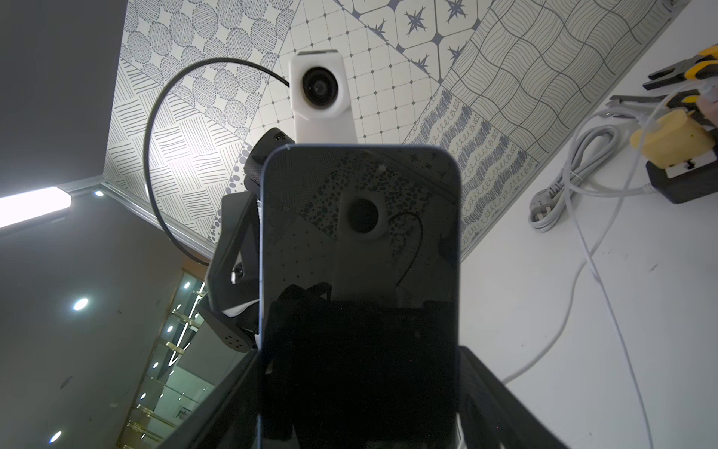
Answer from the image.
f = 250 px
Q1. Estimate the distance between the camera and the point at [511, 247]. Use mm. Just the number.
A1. 479

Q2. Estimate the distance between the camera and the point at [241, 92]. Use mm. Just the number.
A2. 609

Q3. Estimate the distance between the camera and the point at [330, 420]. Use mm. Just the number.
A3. 86

